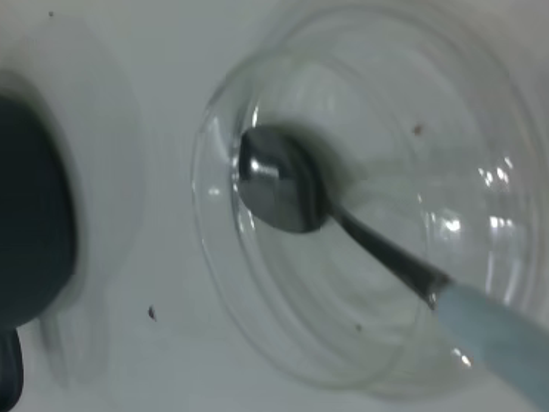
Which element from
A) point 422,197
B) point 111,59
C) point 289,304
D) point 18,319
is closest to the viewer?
point 422,197

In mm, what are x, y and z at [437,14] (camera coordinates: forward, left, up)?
(184, -32, 38)

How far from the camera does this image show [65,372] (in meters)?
0.350

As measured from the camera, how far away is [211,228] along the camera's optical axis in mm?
255

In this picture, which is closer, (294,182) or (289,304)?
(294,182)

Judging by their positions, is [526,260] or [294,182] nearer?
[526,260]

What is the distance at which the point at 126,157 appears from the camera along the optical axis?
0.281 meters

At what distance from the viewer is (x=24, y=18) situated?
0.311 m

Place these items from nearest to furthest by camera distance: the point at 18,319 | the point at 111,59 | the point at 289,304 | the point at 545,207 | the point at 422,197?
1. the point at 545,207
2. the point at 422,197
3. the point at 289,304
4. the point at 111,59
5. the point at 18,319

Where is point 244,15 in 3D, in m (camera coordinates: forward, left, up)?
(0.226, 0.008, 0.047)

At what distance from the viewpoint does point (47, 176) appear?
0.306m

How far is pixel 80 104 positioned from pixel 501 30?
0.161 m

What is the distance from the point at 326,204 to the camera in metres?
0.215

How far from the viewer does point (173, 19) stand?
0.248m

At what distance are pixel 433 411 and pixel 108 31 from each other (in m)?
0.148

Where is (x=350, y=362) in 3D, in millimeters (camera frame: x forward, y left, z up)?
(224, -19, -39)

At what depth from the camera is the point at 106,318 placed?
0.314 meters

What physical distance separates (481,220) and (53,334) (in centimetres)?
21.5

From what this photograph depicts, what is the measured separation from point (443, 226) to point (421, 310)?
22mm

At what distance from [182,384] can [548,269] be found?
144 millimetres

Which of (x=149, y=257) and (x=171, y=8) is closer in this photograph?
(x=171, y=8)

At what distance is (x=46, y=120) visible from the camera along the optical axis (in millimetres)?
315
